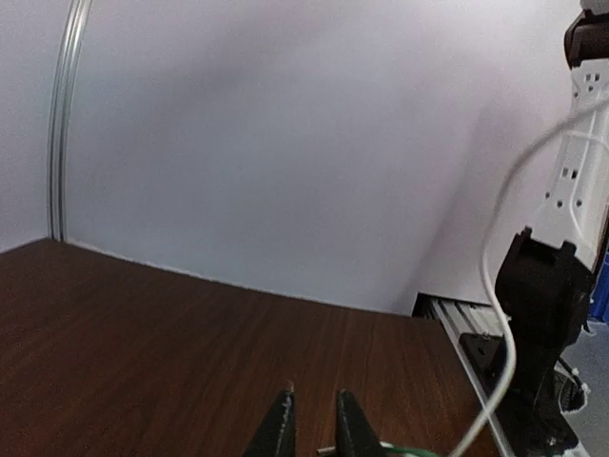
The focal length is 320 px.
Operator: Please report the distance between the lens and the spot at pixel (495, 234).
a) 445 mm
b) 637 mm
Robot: a
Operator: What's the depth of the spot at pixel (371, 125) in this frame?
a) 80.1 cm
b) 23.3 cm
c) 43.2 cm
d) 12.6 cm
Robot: c
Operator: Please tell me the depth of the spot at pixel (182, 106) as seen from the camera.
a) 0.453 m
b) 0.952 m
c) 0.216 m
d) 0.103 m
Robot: a
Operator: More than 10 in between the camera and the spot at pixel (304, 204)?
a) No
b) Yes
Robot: b
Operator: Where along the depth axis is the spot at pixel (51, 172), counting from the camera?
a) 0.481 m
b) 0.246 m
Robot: a
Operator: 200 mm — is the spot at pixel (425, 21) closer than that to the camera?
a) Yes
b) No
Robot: b
